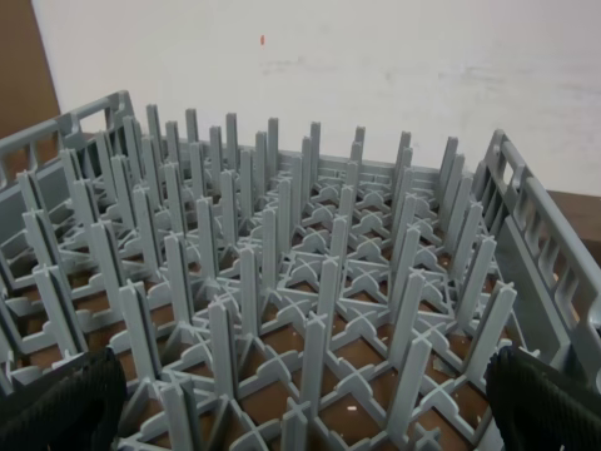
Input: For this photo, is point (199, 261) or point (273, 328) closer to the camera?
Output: point (273, 328)
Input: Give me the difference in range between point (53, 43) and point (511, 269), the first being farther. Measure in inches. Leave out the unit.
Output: 10.3
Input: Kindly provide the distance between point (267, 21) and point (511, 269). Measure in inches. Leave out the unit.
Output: 16.9
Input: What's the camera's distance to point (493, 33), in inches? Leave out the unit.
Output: 19.5
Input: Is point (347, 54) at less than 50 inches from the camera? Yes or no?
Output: Yes
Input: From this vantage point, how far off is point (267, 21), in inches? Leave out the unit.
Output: 21.3
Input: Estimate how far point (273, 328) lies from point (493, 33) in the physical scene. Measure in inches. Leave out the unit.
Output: 17.6
